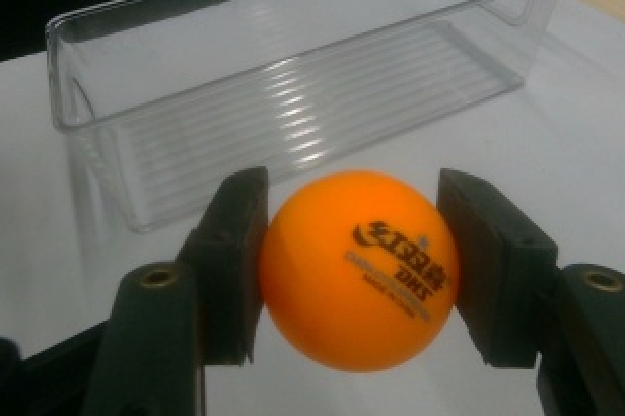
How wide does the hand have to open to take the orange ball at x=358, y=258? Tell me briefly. Looks like 33mm.
